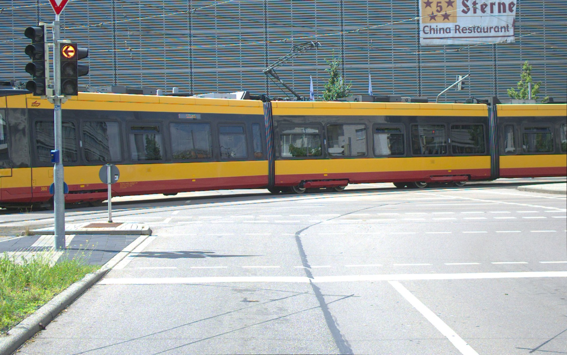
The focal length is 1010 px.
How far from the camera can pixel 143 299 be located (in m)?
10.7

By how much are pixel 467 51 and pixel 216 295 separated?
6233cm

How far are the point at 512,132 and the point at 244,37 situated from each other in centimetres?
3326

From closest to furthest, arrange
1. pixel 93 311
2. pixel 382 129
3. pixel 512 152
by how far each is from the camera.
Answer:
pixel 93 311
pixel 382 129
pixel 512 152

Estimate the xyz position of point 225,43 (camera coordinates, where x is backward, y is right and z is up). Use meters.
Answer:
(-71.48, -3.97, 9.10)

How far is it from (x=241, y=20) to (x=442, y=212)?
48.5 m

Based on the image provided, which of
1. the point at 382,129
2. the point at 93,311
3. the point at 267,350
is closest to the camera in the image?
the point at 267,350

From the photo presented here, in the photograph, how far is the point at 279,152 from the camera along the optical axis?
35.7 metres

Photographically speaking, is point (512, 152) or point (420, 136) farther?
point (512, 152)

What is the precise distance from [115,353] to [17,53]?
6701 cm

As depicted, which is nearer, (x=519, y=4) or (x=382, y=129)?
(x=382, y=129)

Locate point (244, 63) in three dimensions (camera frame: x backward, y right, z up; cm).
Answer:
(-7141, -264, 776)

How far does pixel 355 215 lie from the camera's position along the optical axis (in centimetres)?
2395

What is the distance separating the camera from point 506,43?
233ft

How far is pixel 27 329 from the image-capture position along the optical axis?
848 cm

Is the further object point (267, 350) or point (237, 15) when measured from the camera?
point (237, 15)

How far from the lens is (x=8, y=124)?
27057 millimetres

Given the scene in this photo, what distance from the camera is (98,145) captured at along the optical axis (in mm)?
29114

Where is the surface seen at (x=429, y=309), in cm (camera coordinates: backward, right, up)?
(-1020, 149, -135)

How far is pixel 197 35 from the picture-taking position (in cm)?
7151

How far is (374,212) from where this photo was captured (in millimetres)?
24739

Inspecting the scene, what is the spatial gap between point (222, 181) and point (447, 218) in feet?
39.4

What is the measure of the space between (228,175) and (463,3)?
41955 millimetres
